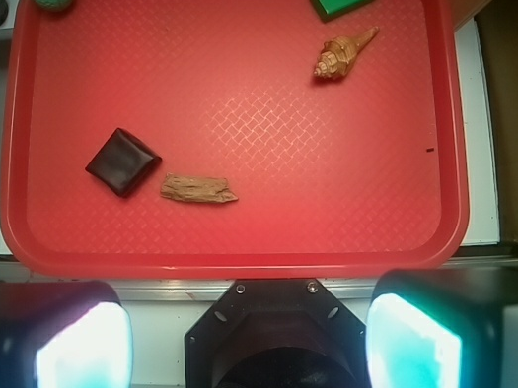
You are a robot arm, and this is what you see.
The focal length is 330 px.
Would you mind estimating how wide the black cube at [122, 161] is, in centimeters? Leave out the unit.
4.4
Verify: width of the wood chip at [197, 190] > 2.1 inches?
No
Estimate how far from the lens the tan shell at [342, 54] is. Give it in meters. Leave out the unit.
0.276
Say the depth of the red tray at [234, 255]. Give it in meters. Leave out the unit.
0.281
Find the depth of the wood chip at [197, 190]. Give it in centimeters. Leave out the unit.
27.5
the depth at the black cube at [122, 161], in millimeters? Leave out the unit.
272
